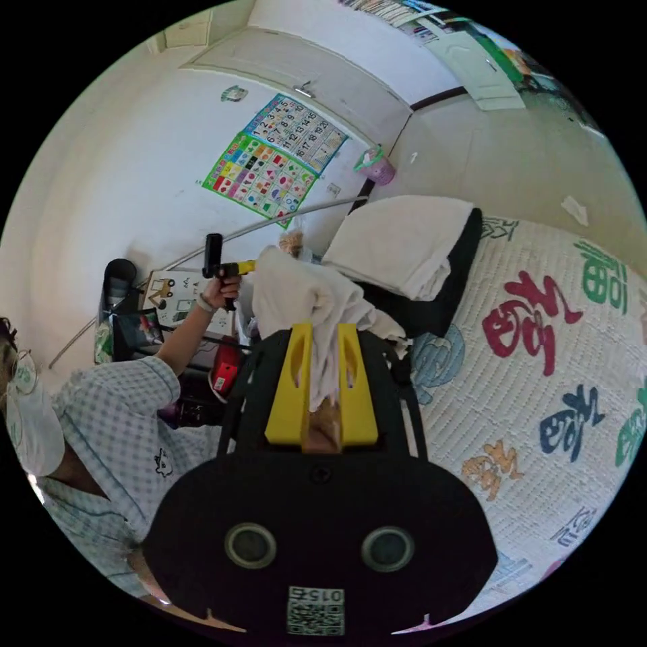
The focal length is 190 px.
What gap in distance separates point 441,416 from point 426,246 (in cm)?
20.3

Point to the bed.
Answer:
(538,377)

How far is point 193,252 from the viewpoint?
100.9cm

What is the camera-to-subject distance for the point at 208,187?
896 millimetres

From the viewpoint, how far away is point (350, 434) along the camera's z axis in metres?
0.061

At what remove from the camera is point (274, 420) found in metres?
0.064

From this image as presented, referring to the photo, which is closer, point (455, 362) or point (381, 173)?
point (455, 362)

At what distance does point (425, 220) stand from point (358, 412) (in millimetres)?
241

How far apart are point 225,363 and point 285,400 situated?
178.2 cm

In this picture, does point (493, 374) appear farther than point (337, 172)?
No

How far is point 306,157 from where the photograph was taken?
1058 mm

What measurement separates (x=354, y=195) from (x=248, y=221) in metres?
0.843

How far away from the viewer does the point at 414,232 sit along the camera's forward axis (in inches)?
8.01

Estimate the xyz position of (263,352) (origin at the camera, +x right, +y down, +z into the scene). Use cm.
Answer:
(-3.2, 1.3, 9.5)

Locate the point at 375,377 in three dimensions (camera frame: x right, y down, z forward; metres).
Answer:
(0.023, 0.022, 0.081)

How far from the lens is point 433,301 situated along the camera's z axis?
0.637 ft

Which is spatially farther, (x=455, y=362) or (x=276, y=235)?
(x=276, y=235)

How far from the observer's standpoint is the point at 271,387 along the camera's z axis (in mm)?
77
